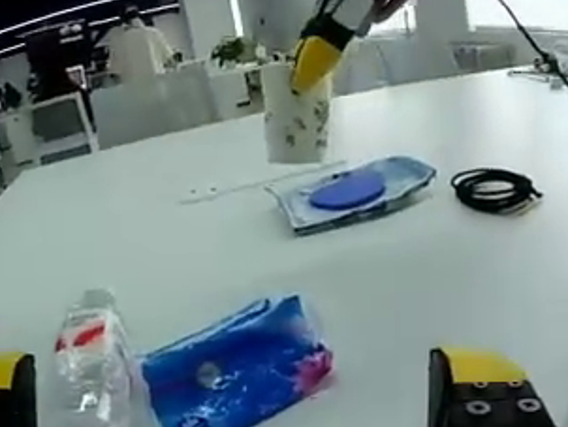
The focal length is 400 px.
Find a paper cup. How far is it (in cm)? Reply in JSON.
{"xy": [298, 119], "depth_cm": 33.3}
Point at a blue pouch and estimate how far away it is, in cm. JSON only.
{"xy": [230, 375], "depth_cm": 25.6}
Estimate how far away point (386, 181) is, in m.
0.51
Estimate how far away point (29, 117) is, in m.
2.40
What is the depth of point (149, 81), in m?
1.35
